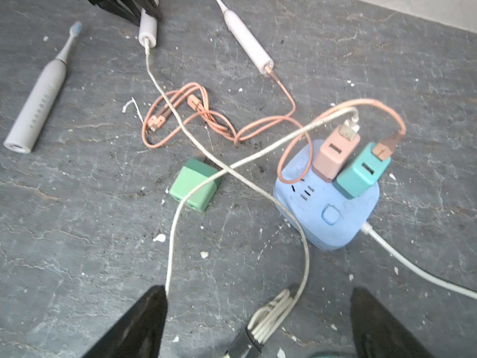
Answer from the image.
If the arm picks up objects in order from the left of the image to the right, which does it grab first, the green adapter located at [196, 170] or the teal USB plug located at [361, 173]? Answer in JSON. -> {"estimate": "the green adapter"}
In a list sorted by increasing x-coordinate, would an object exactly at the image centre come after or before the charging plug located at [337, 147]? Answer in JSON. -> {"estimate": "before"}
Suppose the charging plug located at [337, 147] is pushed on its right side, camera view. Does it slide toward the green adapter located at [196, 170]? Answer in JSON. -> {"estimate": "yes"}
